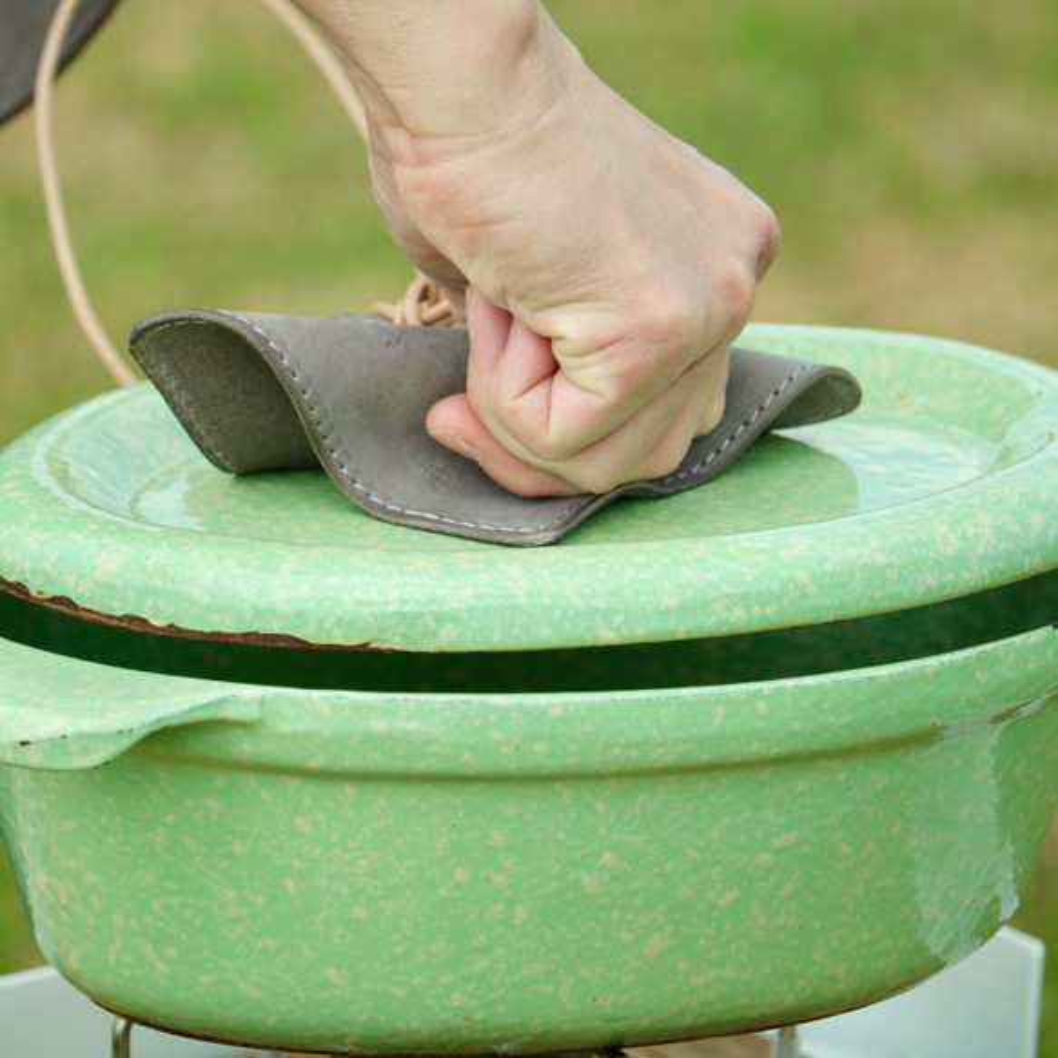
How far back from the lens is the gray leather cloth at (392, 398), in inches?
It's roughly 29.7 inches from the lens.
